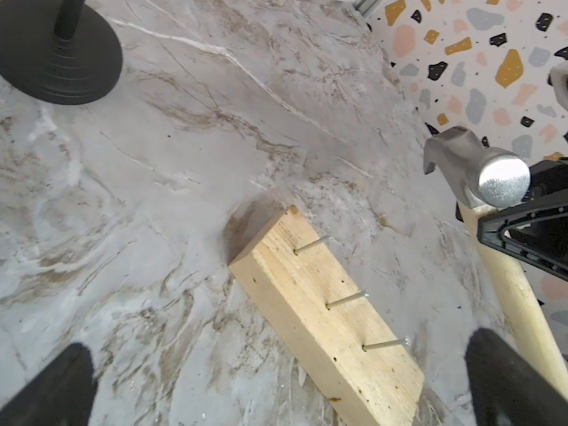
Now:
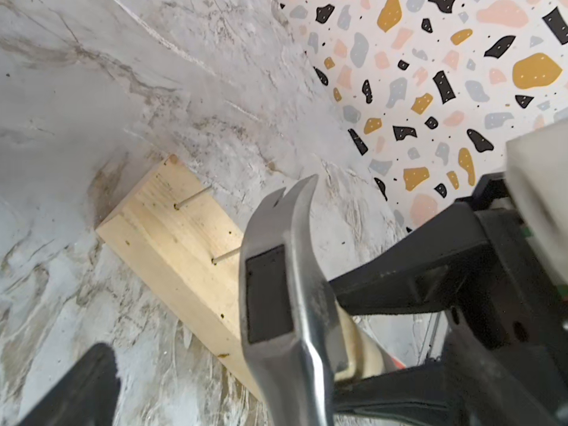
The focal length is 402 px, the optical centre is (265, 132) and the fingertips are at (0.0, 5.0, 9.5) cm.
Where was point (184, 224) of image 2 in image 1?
[302, 269]
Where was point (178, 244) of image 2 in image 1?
[297, 287]
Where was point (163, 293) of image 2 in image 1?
[282, 330]
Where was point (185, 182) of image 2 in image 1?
[303, 230]
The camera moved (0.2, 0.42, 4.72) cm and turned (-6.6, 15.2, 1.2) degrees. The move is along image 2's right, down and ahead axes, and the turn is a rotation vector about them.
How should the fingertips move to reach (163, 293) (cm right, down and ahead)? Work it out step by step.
In image 1: (282, 330)
Lens distortion: small
Corrected for the turn = (282, 330) rotated by (6.6, -15.2, -1.2) degrees = (179, 280)
Disparity in x = 179 - 163 = 16 px
Pixels from centre = 179 - 265 = -86 px
Depth = (focal length * move right - pixels from centre * move ahead) / disparity = (402 * 0.2 - (-86) * 4.72) / 16 = (80.4 - (-405.92)) / 16 = 486.32 / 16 = 30.4 cm
Right of the camera ≈ -7.7 cm
Down from the camera ≈ 11.3 cm
Offset = (right, down, depth) - fingertips = (-7.7, 11.3, 30.4) - (0.0, 5.0, 9.5) = (-7.7, 6.3, 20.9) cm
Between the fingers? no
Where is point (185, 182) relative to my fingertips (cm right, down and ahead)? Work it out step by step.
In image 1: (303, 230)
Lens distortion: small, but non-square pixels can throw off triangulation
Estimated depth ≈ 33.7 cm
Right of the camera ≈ -6.7 cm
Down from the camera ≈ 3.9 cm
Offset = (right, down, depth) - fingertips = (-6.7, 3.9, 33.7) - (0.0, 5.0, 9.5) = (-6.7, -1.1, 24.2) cm
Between the fingers? no
